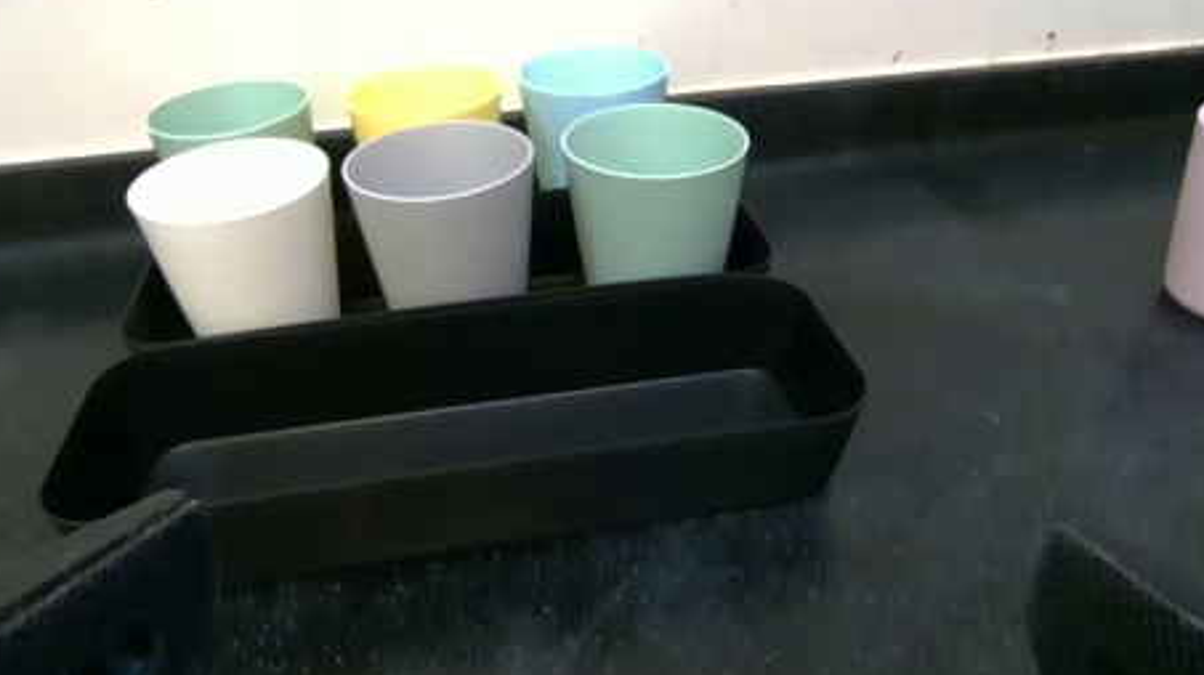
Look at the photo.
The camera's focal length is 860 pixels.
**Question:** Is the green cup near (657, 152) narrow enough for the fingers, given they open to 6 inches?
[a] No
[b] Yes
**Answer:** b

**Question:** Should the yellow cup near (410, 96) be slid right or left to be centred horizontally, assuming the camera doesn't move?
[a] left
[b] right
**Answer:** b

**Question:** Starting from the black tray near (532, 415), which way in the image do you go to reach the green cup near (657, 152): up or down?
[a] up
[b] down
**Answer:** a

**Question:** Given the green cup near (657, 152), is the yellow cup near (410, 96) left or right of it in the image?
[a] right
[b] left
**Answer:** b

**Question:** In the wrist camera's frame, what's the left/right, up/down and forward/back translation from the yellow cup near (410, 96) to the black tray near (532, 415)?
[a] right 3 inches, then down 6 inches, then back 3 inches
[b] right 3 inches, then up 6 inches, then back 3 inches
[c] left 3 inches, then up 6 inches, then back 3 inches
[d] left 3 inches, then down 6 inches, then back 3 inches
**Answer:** a

